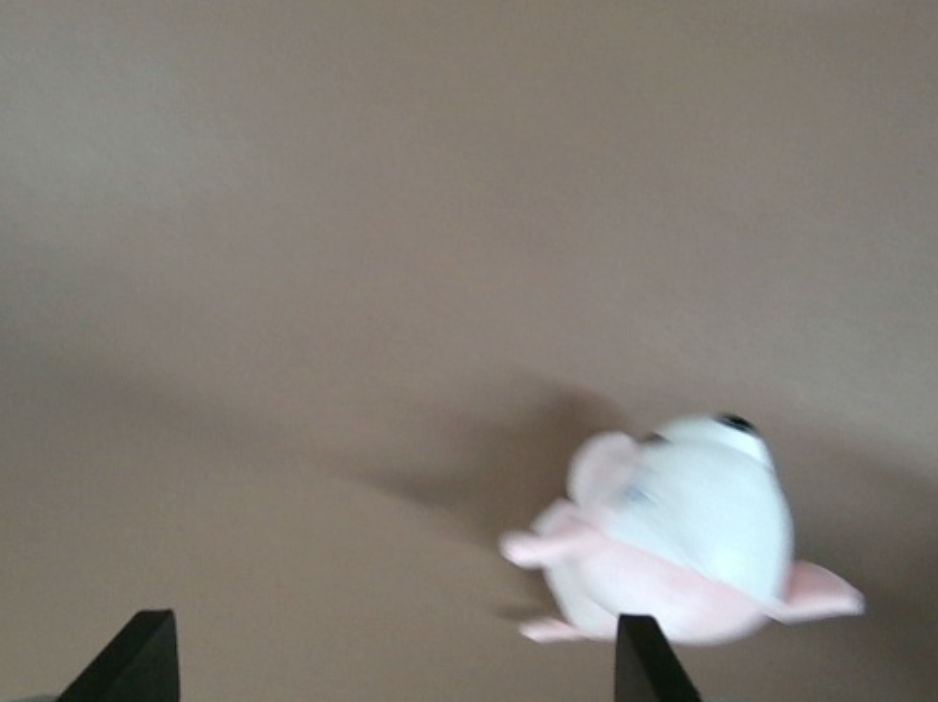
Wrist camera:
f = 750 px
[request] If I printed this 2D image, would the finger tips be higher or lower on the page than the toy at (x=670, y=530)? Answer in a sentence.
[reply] In the 2D image, the finger tips appear lower than the toy at (x=670, y=530).
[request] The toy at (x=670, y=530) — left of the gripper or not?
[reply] no
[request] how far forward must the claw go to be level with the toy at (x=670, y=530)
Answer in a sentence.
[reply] In the gripper's forward direction, the gap from the tips to the toy at (x=670, y=530) measures 15.9 centimetres.
